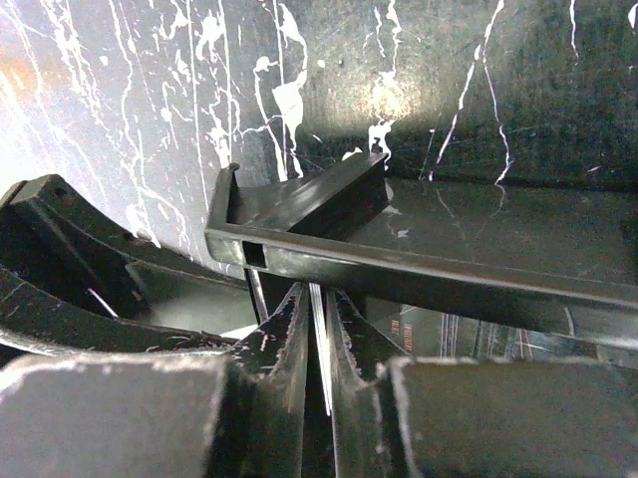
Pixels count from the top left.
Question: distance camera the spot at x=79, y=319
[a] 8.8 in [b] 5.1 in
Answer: b

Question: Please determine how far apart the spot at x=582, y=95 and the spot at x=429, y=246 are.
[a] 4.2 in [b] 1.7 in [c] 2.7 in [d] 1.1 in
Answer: c

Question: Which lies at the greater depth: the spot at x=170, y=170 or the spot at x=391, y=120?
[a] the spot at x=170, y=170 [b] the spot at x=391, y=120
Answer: a

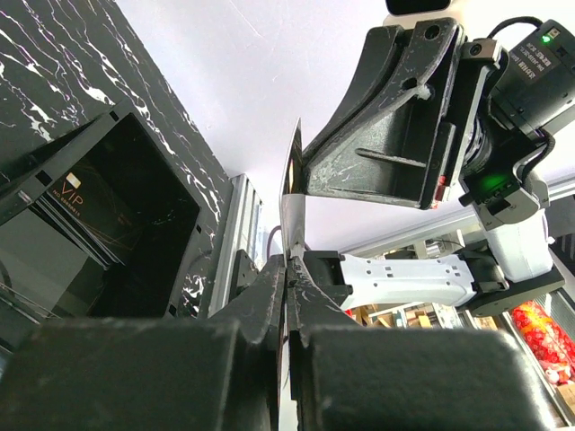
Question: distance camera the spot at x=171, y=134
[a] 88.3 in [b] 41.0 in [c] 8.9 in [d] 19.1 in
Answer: d

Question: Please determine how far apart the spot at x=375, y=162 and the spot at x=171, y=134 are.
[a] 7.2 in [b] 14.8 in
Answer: b

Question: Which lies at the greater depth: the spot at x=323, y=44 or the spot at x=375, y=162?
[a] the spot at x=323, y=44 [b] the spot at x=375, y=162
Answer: a

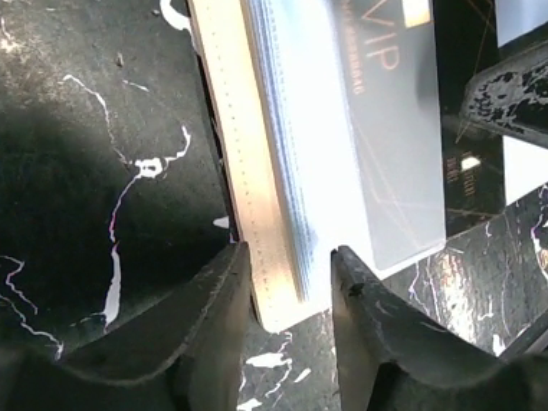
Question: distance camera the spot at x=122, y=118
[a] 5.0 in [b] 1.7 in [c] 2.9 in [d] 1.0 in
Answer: a

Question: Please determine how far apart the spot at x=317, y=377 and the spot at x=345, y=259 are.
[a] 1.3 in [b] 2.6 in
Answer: b

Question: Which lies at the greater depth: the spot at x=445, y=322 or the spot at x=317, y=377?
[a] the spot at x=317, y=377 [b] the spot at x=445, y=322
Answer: b

